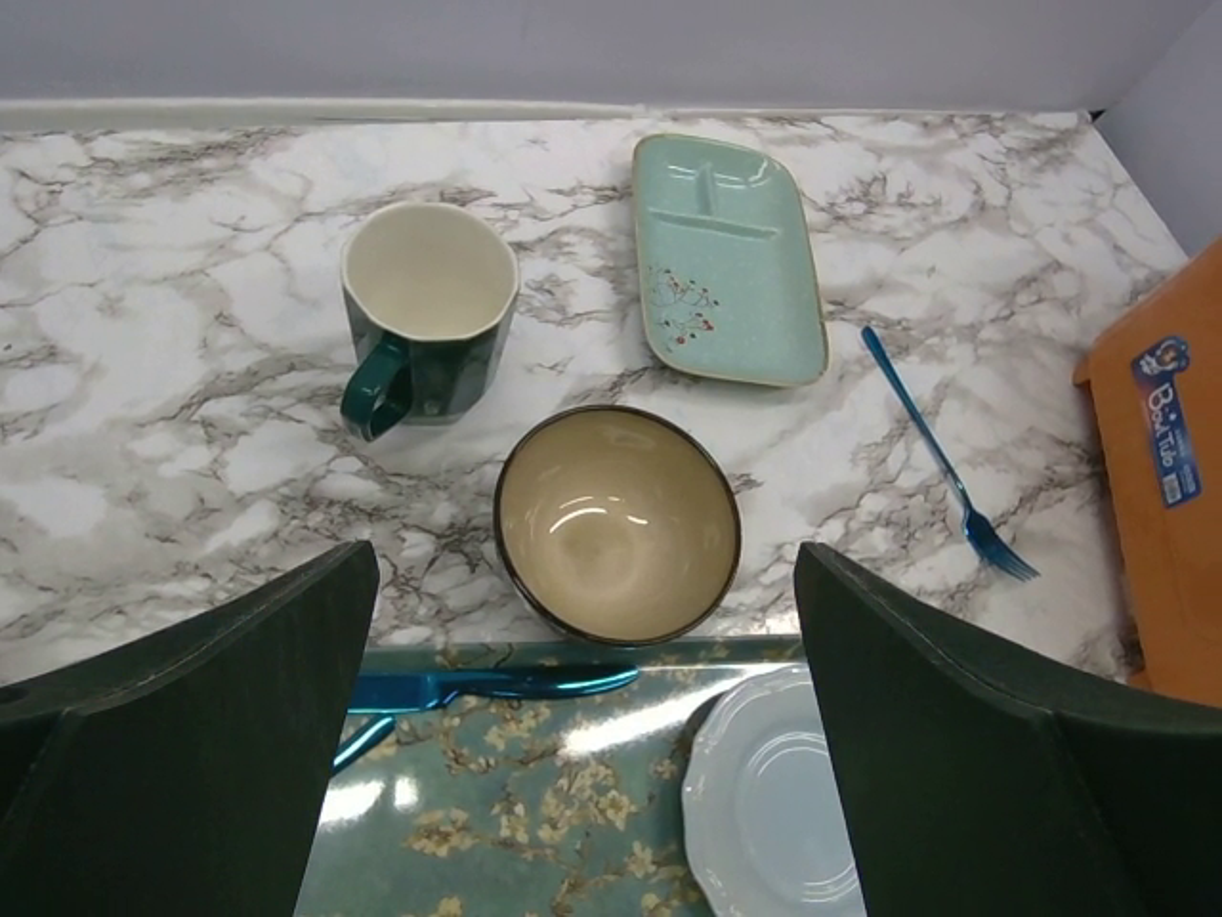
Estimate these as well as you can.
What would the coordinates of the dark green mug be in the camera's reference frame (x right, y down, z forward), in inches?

(-3.7, -3.9, 14.7)

